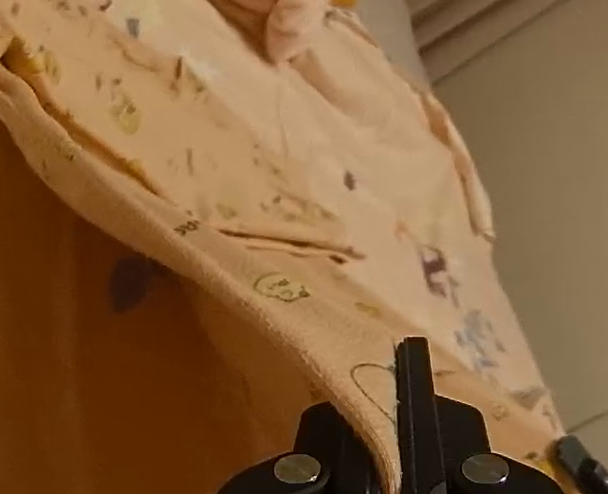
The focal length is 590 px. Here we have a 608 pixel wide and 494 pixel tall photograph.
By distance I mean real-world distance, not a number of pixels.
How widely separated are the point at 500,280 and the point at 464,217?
53.0cm

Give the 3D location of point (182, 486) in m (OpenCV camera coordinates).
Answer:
(-0.060, 0.113, 0.257)

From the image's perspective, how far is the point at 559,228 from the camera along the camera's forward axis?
4.743ft

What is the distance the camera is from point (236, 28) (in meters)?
0.656

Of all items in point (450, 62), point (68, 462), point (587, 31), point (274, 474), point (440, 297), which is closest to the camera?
point (274, 474)

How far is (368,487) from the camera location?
3.21 inches

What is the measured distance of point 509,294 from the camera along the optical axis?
4.803 feet

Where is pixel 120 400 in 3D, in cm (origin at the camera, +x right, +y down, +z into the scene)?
(-8.8, 7.2, 26.0)

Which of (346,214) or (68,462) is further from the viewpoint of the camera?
(346,214)

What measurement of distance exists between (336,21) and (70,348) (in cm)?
68.6

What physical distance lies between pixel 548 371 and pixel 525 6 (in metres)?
1.151

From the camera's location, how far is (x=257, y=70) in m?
0.635

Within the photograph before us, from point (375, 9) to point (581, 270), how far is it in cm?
82.4

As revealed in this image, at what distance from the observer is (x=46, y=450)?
0.696 feet

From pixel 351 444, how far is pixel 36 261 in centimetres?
21.9

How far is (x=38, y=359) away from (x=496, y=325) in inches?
31.46

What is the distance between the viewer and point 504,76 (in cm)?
172.2

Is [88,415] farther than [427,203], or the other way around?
[427,203]

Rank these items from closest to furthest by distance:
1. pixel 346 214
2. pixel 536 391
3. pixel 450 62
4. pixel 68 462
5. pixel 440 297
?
1. pixel 68 462
2. pixel 346 214
3. pixel 440 297
4. pixel 536 391
5. pixel 450 62

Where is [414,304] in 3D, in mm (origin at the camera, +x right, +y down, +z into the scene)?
(128, 68, 672)

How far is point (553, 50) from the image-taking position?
164.0 centimetres

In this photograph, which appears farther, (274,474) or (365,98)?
(365,98)

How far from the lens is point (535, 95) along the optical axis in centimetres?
162.8
